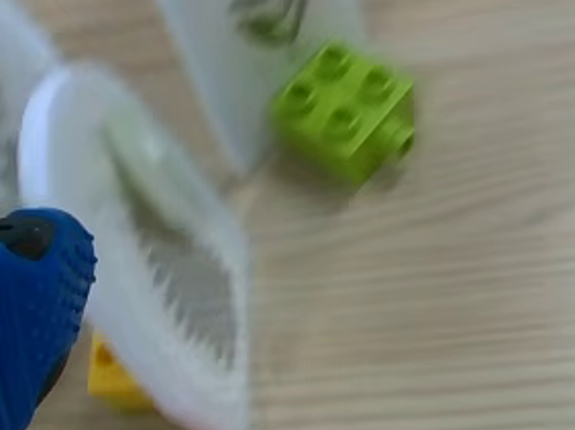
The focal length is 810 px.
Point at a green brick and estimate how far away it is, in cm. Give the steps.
Position in the image: (345, 113)
Edge pixels: (291, 79), (409, 148)
Size in the image = √((409 − 291)² + (148 − 79)²) = 137 px
Real size ≈ 3.9 cm
Depth = focal length × real size / size in the image = 810 × 3.9 / 137 = 23.1 cm
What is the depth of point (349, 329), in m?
0.220
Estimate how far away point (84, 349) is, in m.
0.237
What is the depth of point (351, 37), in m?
0.247
